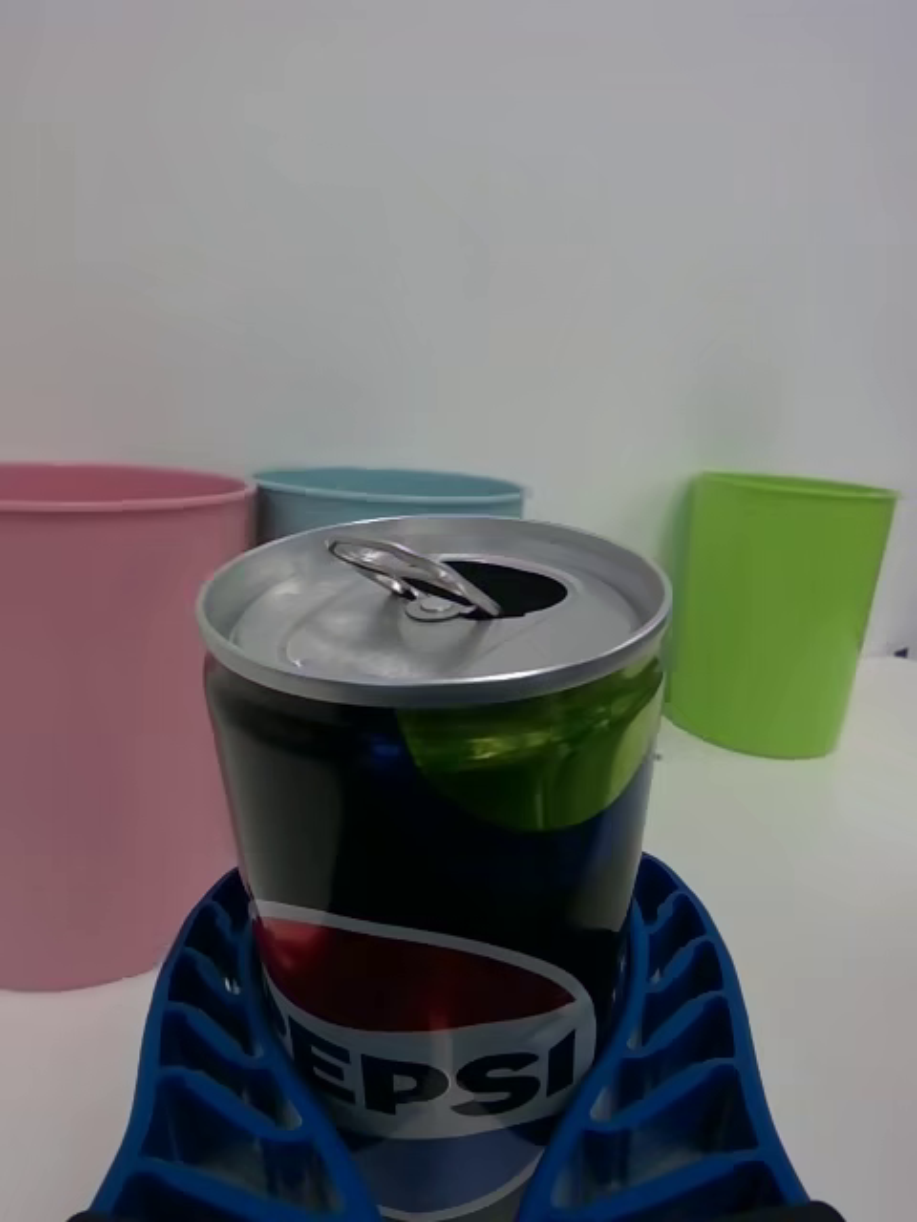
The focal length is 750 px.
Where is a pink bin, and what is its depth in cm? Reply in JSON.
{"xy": [113, 799], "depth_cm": 32.3}
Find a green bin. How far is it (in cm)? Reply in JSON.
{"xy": [772, 604], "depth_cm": 59.9}
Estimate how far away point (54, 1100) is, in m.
0.286
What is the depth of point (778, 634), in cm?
60.3
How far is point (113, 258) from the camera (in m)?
0.410
